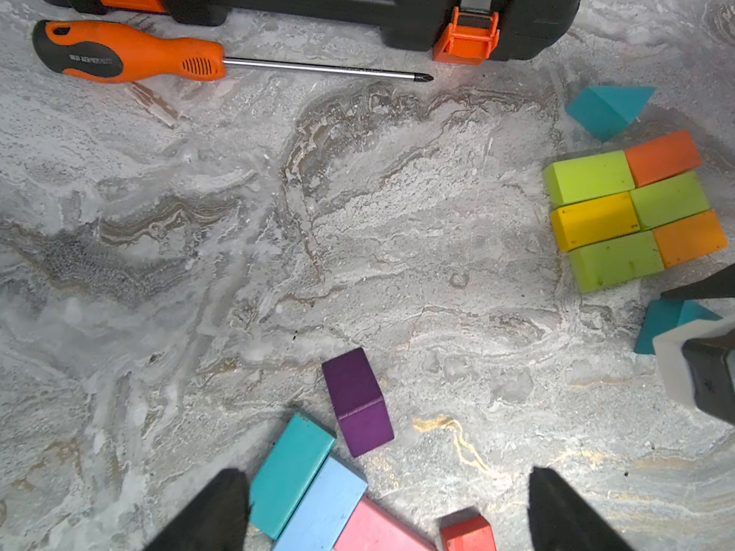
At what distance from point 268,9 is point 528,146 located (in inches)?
8.03

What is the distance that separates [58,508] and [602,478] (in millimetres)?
336

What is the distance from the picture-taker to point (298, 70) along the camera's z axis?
287 millimetres

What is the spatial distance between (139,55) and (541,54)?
0.957ft

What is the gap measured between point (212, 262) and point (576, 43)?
1.071 feet

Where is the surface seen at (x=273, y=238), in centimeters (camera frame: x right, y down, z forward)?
(-6.2, -2.4, 26.8)

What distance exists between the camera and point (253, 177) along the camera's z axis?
274 mm

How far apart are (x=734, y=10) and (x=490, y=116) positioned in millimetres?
260

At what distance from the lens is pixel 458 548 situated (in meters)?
0.234

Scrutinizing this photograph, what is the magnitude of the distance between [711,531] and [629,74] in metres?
0.324

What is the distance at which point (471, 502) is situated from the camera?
0.824 ft

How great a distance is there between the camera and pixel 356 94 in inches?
11.38

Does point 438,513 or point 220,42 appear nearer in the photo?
point 438,513

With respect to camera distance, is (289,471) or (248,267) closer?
(289,471)

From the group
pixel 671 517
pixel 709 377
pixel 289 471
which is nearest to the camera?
pixel 709 377

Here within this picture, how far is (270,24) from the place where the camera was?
11.54 inches

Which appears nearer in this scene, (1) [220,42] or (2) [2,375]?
(2) [2,375]

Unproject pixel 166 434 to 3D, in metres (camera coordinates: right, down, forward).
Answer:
(-0.121, 0.090, 0.246)

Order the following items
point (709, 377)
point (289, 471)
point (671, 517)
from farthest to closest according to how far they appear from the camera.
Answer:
point (671, 517) → point (289, 471) → point (709, 377)

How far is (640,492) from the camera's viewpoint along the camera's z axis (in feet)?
0.845

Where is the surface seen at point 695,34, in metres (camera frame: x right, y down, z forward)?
(0.285, -0.196, 0.320)

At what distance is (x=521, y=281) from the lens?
0.901 feet

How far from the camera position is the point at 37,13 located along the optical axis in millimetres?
282
